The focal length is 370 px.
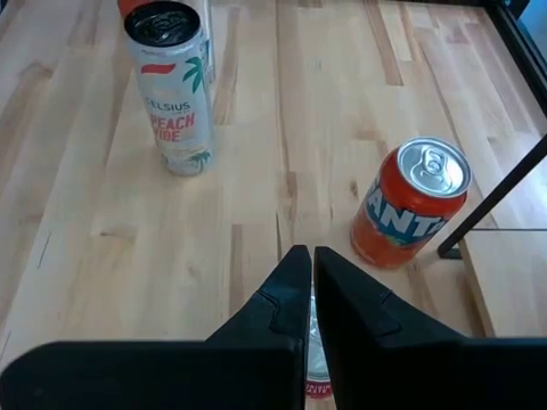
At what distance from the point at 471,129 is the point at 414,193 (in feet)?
0.87

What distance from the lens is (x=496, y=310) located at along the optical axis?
0.29 metres

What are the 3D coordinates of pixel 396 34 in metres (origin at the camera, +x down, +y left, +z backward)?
(-0.254, -0.183, -0.545)

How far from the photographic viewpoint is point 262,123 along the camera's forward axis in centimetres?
43.3

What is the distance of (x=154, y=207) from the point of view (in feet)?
1.20

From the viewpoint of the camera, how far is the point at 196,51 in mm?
274

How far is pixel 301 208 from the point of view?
1.234 ft

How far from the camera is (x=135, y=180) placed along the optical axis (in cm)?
38.0

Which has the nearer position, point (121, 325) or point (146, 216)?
point (121, 325)

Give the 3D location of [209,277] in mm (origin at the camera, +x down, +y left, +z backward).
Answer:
(64, 57, -332)

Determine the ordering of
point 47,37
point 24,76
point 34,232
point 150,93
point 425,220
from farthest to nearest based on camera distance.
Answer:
point 47,37
point 24,76
point 34,232
point 150,93
point 425,220

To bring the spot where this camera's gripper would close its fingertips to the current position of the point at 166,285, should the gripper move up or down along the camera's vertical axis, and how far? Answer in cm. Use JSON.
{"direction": "down", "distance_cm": 5.2}

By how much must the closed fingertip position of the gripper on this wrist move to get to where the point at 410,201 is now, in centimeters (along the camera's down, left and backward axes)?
(-2.1, -8.1, -14.5)

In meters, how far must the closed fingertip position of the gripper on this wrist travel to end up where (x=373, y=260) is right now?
0.24

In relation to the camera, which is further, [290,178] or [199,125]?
[290,178]

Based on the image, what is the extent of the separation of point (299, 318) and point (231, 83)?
438 millimetres

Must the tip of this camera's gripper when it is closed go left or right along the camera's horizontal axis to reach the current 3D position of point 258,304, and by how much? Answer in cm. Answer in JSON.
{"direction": "left", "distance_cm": 1.6}

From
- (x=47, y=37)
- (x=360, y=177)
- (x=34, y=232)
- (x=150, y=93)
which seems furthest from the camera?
(x=47, y=37)

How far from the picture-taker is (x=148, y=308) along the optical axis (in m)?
0.32

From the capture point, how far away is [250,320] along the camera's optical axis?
0.210 feet

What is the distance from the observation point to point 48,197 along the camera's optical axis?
1.191 feet

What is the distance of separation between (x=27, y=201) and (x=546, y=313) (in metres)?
0.47

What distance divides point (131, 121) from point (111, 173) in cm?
7.4

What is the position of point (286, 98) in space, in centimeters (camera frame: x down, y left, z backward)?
(-13.2, -1.6, -45.7)

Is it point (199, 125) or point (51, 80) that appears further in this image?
point (51, 80)

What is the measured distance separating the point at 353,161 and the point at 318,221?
9.1cm

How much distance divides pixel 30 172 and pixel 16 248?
0.09 metres
